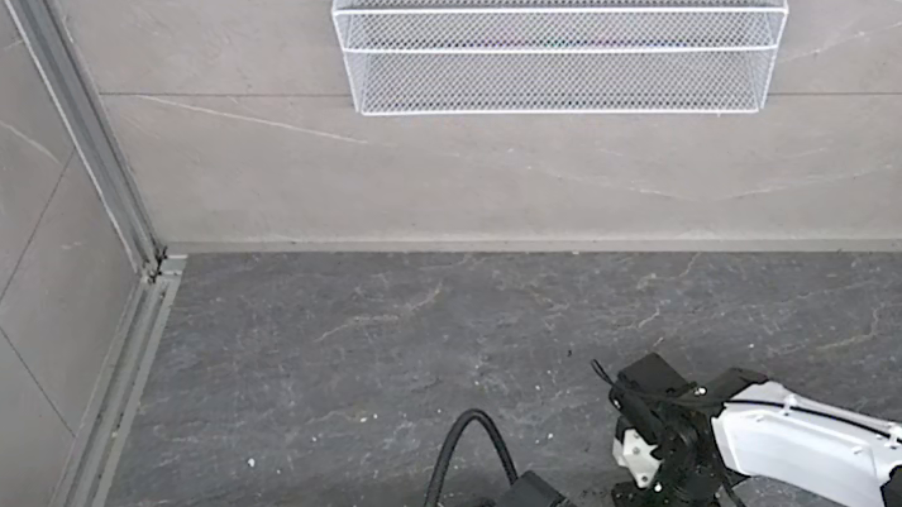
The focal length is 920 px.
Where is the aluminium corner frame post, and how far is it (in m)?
(161, 271), 1.249 m
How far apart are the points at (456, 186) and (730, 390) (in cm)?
57.9
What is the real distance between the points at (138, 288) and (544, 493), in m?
0.79
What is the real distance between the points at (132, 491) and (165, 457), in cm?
5.0
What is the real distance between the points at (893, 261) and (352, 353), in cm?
71.9
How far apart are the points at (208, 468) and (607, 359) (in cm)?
47.4
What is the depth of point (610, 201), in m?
1.21
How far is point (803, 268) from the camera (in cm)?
122.5
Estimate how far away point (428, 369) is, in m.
1.11
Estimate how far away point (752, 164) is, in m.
1.18
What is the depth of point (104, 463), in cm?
104.7
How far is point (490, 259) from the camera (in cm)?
122.7
